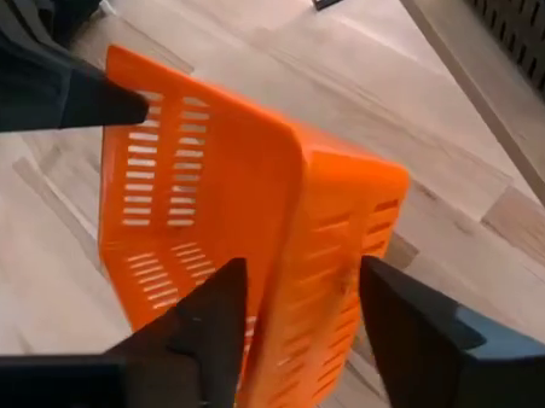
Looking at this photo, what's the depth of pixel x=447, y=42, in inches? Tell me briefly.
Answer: The distance between the lens and pixel x=447, y=42 is 7.1 inches.
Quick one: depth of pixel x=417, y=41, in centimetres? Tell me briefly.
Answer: The distance from the camera to pixel x=417, y=41 is 35.2 centimetres.
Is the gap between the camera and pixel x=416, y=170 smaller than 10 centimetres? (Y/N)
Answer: N
